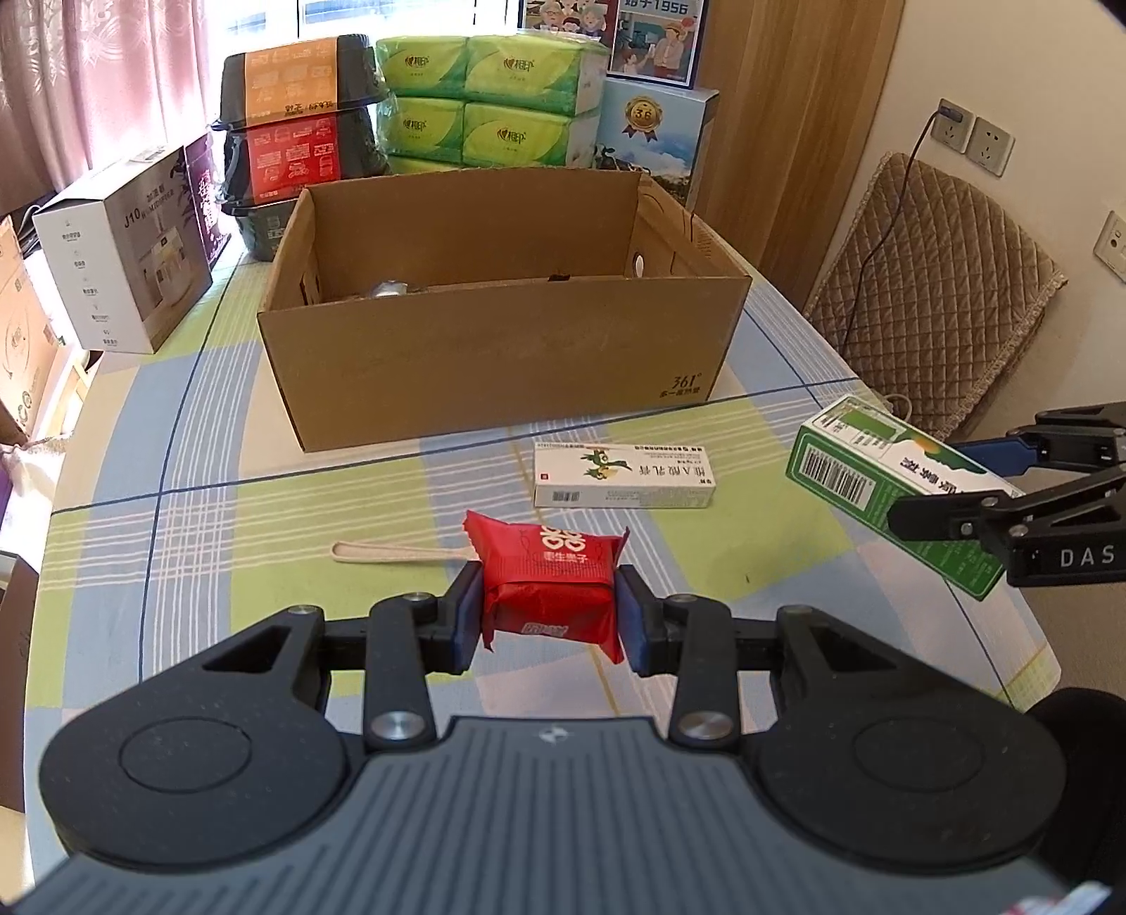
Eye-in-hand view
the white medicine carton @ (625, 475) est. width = 45 mm
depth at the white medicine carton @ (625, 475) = 353 mm
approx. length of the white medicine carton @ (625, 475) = 127 mm
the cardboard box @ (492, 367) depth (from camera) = 353 mm
